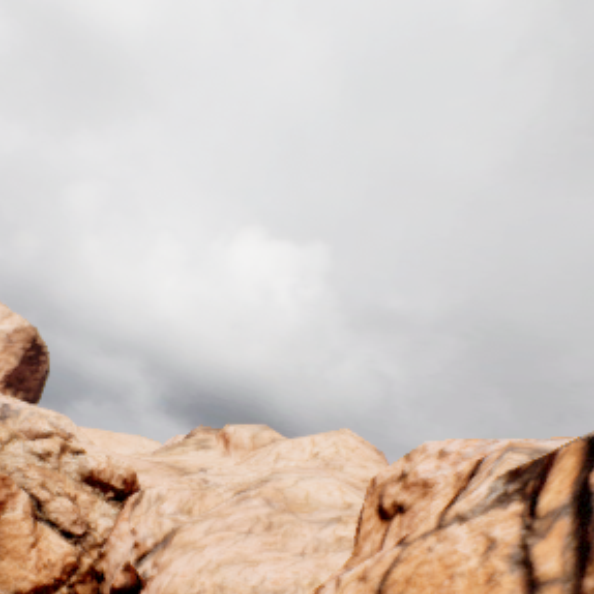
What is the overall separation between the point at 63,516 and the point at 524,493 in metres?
21.9

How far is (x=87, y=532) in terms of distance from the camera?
2893cm

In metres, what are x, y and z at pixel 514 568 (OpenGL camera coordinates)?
(4.18, -5.32, -12.45)

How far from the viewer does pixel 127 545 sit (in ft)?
87.7

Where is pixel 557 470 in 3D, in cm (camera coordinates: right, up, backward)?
(519, -362, -1341)

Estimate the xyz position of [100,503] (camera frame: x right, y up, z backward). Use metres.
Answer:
(-9.84, -10.43, -30.89)

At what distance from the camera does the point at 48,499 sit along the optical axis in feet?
93.0

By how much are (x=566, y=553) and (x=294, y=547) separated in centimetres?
1191

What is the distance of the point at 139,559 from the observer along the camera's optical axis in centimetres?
2452

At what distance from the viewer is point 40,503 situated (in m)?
28.1

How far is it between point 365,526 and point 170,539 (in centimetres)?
792

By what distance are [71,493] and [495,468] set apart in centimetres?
2178

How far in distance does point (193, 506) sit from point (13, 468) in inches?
361

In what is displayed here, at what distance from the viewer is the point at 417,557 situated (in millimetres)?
14837

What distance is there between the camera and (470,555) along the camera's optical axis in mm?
13609

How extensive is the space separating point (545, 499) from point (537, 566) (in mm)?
1548

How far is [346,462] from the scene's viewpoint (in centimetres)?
3290

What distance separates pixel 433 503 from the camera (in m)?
18.2
